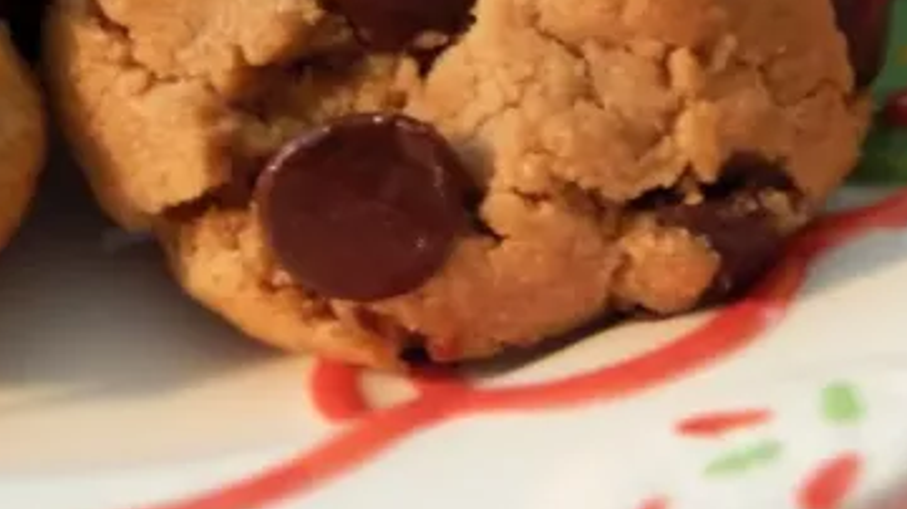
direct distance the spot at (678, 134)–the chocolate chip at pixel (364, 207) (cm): 1.7
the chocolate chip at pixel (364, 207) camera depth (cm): 15.4
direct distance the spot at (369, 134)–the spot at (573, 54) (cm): 1.2
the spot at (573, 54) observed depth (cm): 15.8
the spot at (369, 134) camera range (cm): 15.4
